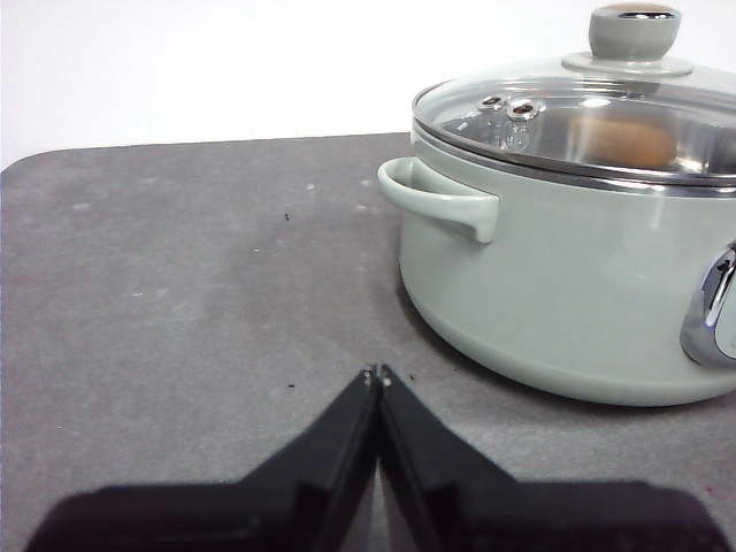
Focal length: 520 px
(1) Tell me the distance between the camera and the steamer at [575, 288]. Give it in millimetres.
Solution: 240 millimetres.
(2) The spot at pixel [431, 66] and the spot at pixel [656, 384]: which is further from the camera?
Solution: The spot at pixel [431, 66].
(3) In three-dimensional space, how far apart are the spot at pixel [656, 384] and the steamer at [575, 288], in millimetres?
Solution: 67 millimetres.
